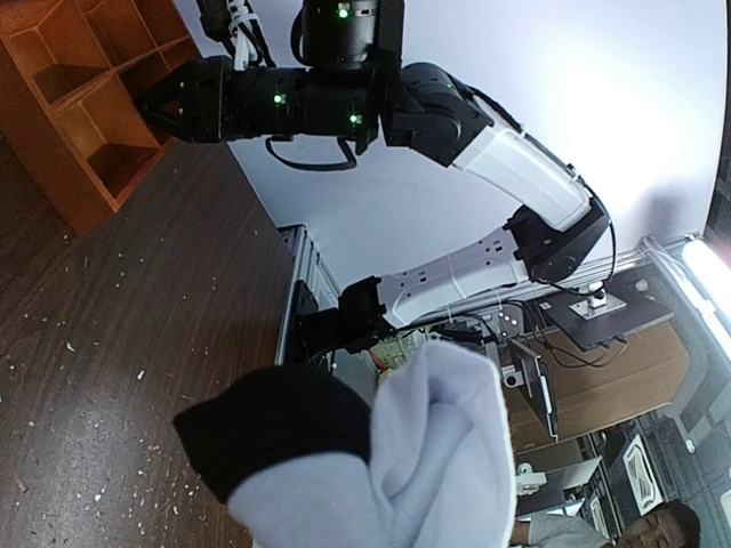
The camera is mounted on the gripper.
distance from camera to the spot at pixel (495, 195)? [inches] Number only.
27.1

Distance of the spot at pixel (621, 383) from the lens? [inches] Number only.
93.4

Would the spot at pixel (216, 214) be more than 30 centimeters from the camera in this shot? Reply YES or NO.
YES

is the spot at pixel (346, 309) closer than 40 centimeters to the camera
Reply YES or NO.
NO

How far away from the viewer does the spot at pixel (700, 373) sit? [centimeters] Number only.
253.3

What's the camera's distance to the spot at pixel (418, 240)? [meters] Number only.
0.760

